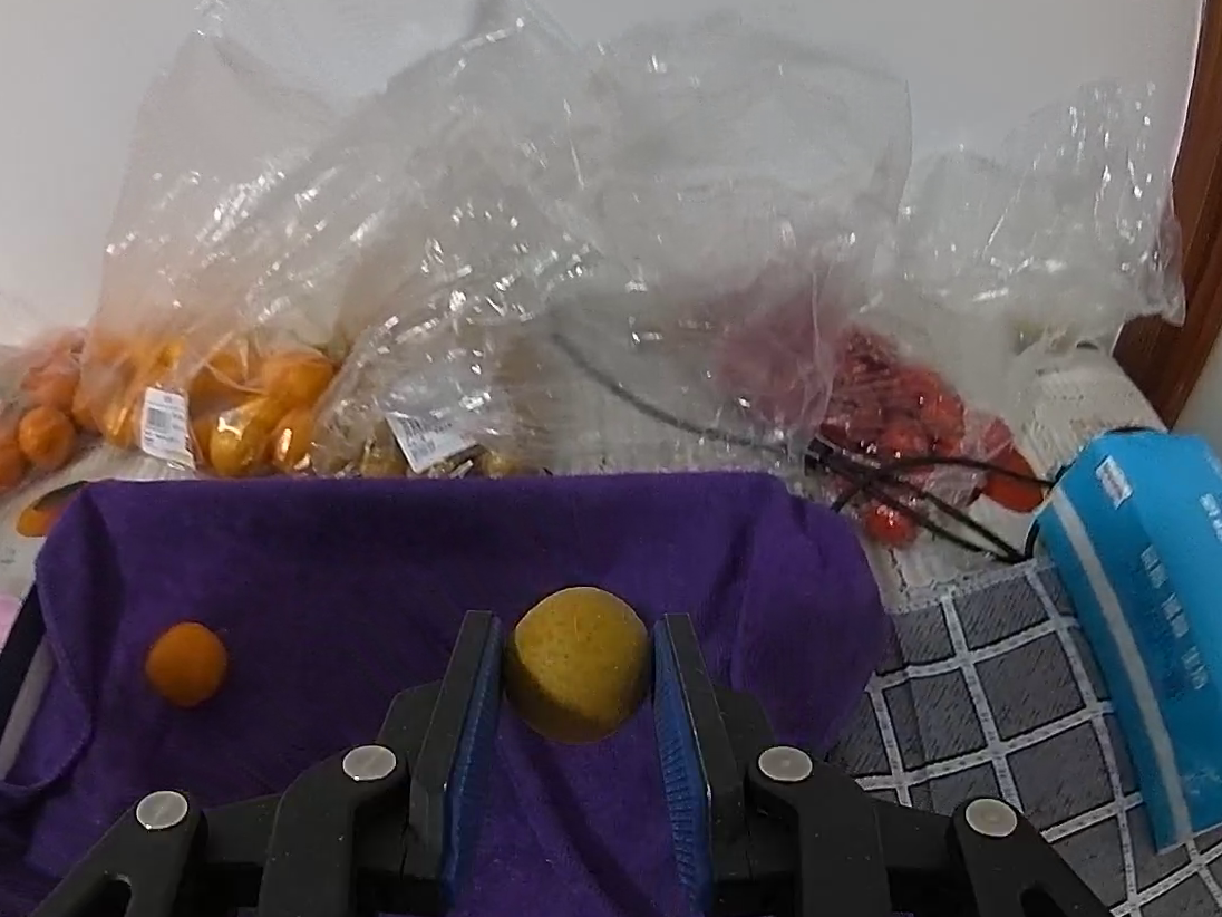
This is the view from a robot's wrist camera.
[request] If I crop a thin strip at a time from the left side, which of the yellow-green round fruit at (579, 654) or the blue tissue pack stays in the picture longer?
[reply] the blue tissue pack
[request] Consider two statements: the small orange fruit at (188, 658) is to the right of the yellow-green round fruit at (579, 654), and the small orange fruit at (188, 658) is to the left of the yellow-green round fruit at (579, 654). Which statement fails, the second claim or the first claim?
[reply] the first claim
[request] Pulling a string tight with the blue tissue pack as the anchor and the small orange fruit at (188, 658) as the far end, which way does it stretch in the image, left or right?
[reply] left
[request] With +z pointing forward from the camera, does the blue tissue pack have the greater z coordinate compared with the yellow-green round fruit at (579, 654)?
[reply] yes
